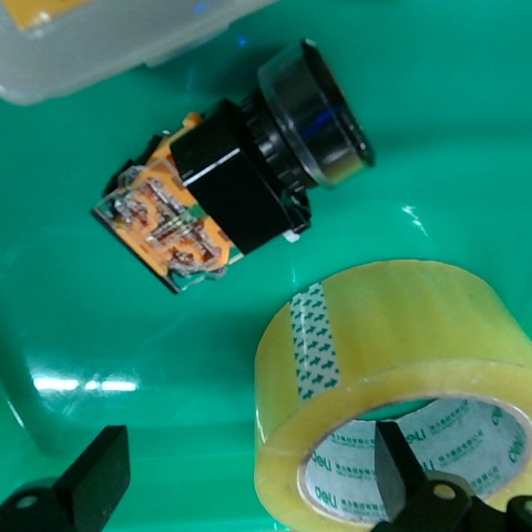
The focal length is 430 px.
Operator: how much do we shift the wrist sideways to center the fingers on the green tray @ (492, 105)
Give it in meters.
Robot: Right 0.071 meters.
Operator: how far the tape @ (411, 343) from gripper fingers
Give it in meters.
Robot: 0.075 meters.
Operator: Hand frame: the green tray @ (492, 105)'s up/down offset from the tool axis (meters)?
Robot: Up 0.113 meters.
